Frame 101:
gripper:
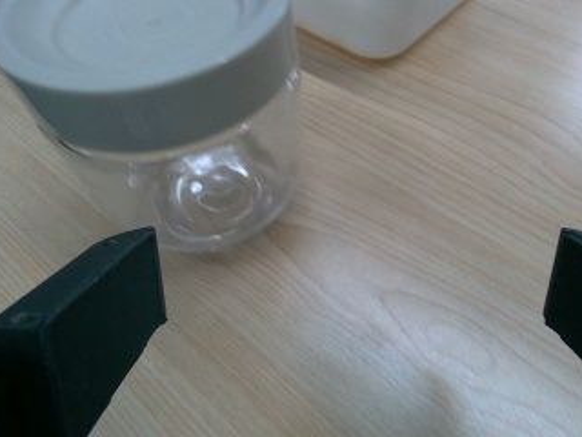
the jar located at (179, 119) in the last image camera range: 92 mm
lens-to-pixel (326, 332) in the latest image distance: 142 mm
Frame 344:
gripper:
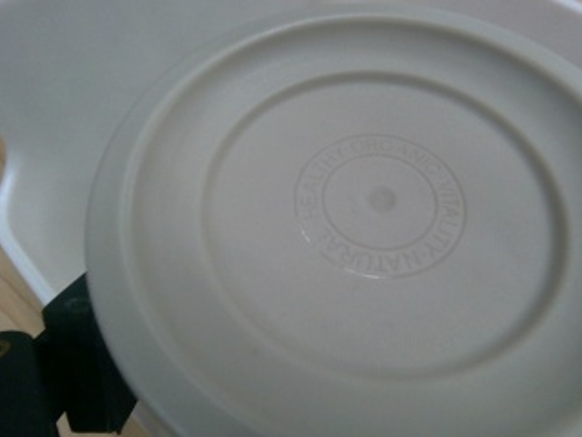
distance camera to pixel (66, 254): 138 mm
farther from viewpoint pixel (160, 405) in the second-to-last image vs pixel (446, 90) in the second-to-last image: Pixel (446, 90) in the second-to-last image
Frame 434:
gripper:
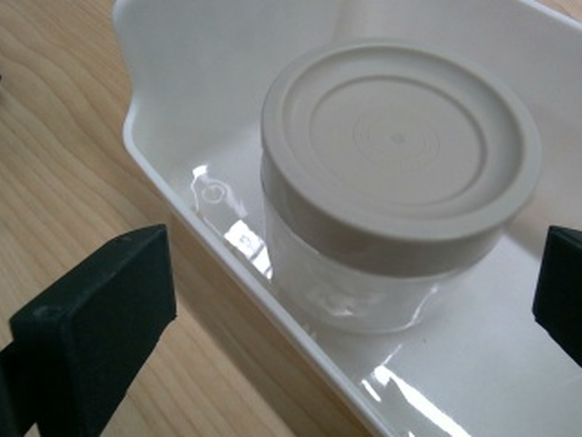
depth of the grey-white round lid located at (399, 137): 115 mm
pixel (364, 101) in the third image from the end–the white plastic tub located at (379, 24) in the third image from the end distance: 37 mm
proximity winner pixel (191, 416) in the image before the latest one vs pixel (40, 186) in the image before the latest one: Pixel (191, 416) in the image before the latest one
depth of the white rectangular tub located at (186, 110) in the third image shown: 190 mm
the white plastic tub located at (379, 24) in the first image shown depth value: 193 mm
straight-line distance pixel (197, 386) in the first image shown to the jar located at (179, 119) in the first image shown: 90 mm
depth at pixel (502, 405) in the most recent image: 150 mm
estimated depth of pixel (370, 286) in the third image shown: 118 mm
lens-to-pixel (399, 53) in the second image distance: 91 mm
